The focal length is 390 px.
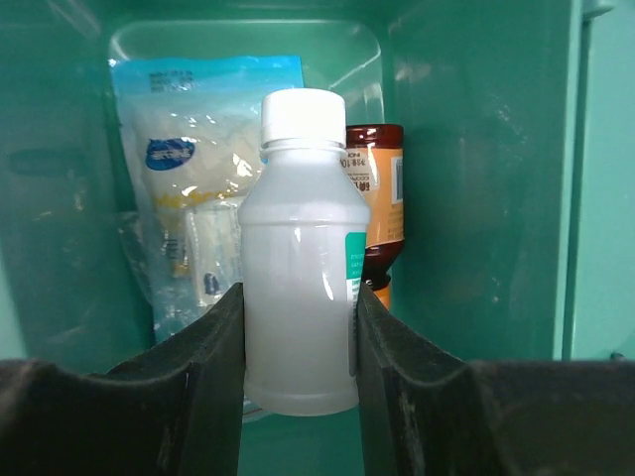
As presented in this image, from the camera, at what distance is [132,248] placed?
186 millimetres

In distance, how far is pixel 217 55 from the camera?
0.196 metres

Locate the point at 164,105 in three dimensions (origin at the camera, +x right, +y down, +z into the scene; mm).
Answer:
(-76, -66, 189)

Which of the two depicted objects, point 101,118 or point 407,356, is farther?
point 101,118

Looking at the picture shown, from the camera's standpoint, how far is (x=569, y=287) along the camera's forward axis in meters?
0.131

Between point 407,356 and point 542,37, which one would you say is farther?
point 542,37

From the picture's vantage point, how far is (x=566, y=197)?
0.124m

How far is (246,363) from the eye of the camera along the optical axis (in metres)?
0.111

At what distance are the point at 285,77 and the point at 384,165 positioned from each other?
0.230ft

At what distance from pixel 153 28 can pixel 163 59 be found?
0.015 meters

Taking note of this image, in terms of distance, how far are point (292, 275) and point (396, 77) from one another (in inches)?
5.67

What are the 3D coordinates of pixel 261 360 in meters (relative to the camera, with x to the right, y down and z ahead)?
(-0.018, 0.037, 0.121)

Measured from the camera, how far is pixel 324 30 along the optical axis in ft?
0.671

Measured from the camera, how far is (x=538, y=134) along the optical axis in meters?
0.129

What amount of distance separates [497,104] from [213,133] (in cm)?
12.9

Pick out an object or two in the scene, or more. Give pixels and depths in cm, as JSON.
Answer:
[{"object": "translucent white plastic bottle", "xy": [298, 297], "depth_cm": 11.7}, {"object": "deep teal-green plastic box", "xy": [476, 198], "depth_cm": 16.3}]

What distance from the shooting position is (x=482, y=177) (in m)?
0.158

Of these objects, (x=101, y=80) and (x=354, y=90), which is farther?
(x=354, y=90)
